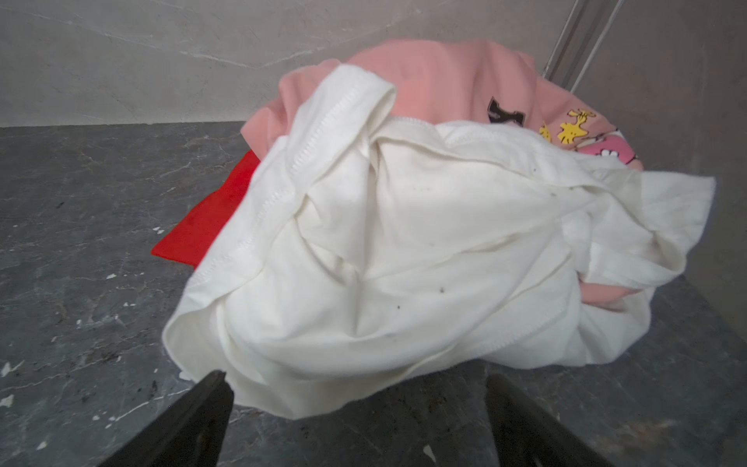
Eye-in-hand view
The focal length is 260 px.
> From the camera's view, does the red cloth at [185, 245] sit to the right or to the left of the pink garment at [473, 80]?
left
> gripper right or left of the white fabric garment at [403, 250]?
left
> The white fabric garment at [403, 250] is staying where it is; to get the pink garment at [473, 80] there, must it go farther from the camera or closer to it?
closer
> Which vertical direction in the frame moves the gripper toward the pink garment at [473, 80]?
up
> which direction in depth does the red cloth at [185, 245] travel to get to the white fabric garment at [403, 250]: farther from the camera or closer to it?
closer
